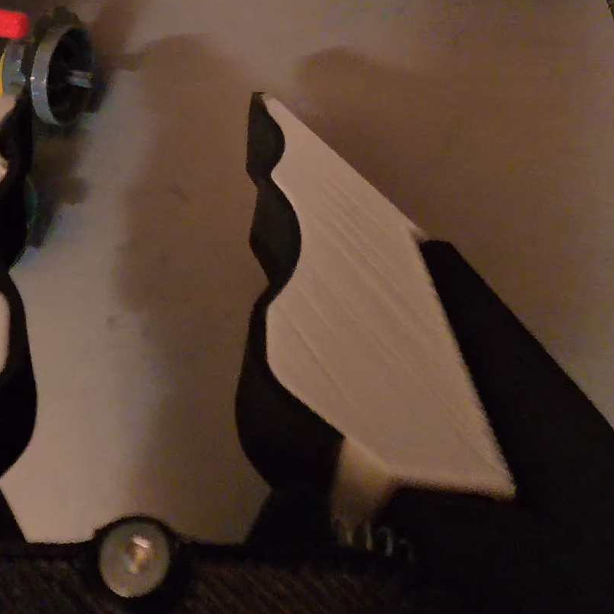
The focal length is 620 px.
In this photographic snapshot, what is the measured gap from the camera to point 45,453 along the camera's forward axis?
164 millimetres

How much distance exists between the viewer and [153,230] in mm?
176

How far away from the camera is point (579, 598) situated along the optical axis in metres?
0.068

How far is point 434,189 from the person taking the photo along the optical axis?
179 millimetres
